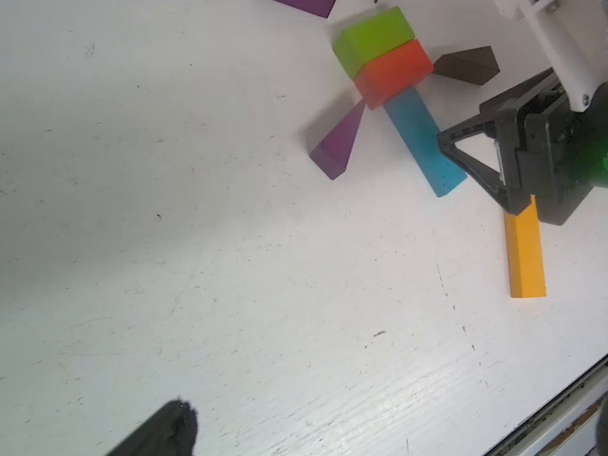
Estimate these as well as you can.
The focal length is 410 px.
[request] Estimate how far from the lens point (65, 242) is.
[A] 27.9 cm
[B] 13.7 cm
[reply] A
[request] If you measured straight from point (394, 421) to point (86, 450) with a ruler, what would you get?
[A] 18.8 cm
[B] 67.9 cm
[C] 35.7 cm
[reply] A
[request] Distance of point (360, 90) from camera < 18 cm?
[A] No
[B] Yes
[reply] A
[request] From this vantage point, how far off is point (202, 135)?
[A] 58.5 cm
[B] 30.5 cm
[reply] B
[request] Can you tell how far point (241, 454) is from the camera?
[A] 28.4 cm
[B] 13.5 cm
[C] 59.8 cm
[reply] A
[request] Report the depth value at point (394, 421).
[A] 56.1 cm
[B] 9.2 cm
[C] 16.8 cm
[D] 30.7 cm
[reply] D
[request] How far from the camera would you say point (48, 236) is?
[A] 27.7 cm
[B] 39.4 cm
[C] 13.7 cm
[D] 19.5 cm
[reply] A
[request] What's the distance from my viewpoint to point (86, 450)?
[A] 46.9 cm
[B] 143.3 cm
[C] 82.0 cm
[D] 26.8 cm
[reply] D
